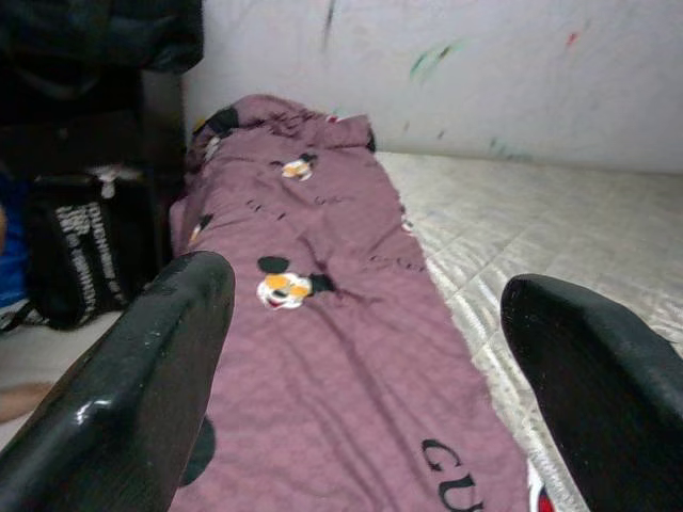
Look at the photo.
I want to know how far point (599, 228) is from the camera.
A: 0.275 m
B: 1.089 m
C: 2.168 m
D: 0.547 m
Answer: B
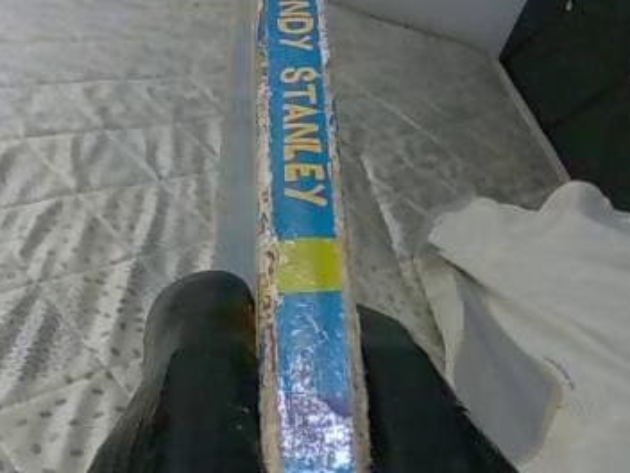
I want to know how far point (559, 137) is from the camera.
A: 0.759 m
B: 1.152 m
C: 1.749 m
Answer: B
